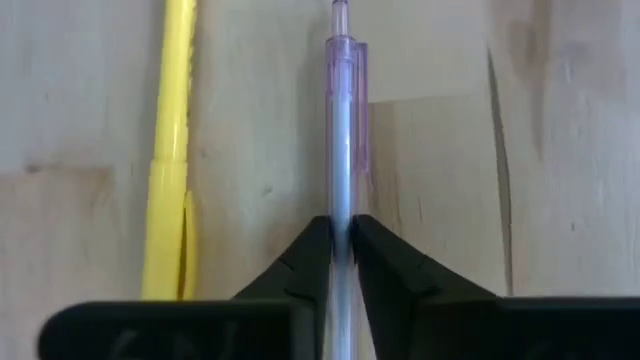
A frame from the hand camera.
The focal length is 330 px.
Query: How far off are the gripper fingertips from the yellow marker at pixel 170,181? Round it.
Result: The yellow marker at pixel 170,181 is 6 centimeters away.
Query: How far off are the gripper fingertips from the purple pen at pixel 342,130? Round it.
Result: The purple pen at pixel 342,130 is 4 centimeters away.
